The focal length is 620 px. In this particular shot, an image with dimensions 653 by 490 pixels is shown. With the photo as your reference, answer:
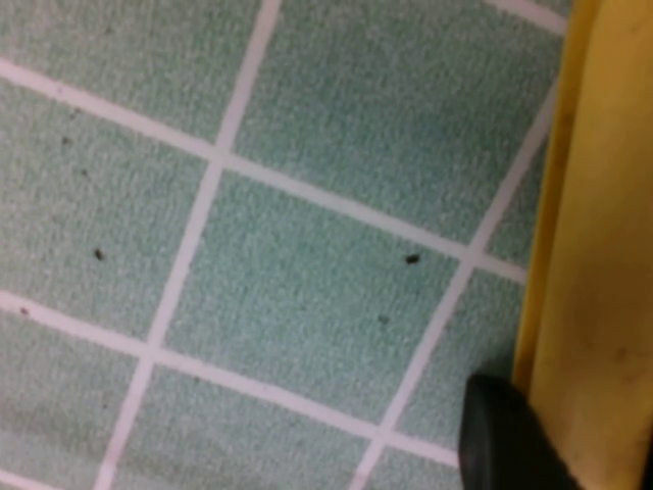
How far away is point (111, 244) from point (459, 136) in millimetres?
64

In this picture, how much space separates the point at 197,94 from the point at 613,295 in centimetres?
7.3

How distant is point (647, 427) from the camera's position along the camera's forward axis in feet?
0.35

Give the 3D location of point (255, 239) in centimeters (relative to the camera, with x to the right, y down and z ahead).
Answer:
(-1.2, -0.3, 11.1)

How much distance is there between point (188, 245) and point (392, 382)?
0.05 metres

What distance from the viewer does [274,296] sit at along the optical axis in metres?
0.12

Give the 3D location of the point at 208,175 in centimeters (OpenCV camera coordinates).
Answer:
(-2.0, -1.5, 10.8)

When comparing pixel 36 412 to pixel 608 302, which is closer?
pixel 608 302

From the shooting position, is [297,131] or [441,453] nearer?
[297,131]

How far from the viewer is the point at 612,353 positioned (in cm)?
9.6

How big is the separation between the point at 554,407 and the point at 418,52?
63mm

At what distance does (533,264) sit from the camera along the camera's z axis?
0.11 m

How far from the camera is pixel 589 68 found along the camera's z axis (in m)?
0.09

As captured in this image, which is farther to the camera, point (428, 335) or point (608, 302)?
point (428, 335)

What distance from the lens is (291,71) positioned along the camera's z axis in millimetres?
102

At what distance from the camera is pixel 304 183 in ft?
0.35

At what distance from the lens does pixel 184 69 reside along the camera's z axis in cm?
10.2
